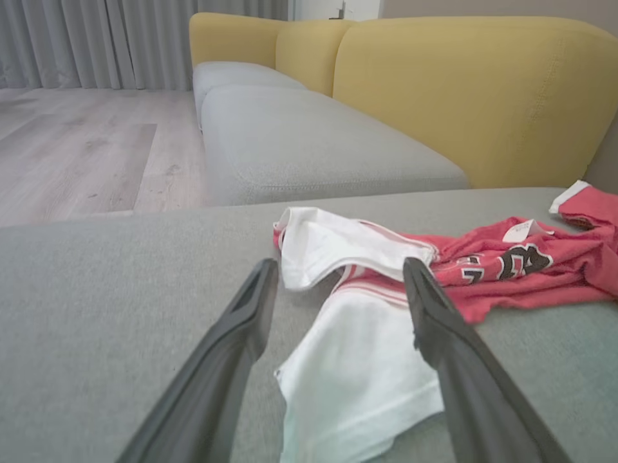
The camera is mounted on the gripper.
**Question:** Depth order question: does pixel <52, 197> come after pixel <429, 418> going away from the camera?
**Answer:** yes

**Question:** I wonder if pixel <177, 355> is further away from the camera than pixel <13, 72>.
**Answer:** no

**Question:** Need depth of pixel <553, 268> from the camera.
**Answer:** 27 centimetres

**Question:** Tell me which of pixel <232, 53> and pixel <349, 48> sits nearer to the lens.
**Answer:** pixel <349, 48>

**Question:** distance from pixel <177, 355> to pixel <349, 48>?
**Answer:** 148 centimetres

